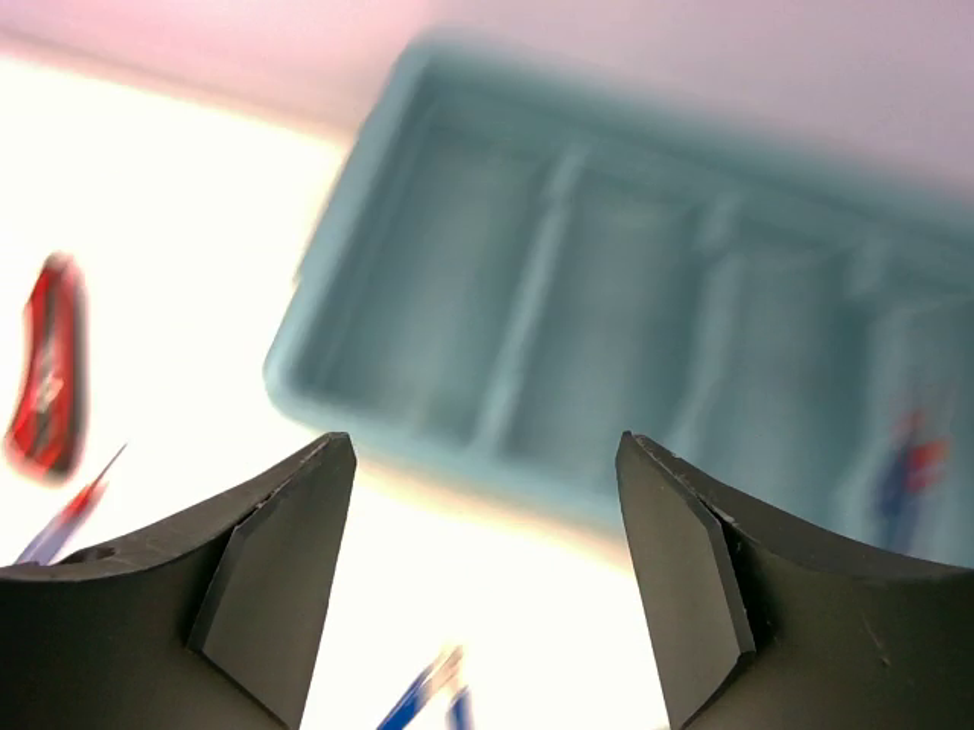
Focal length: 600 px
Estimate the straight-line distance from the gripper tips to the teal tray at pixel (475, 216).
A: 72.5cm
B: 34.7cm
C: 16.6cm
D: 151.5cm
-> B
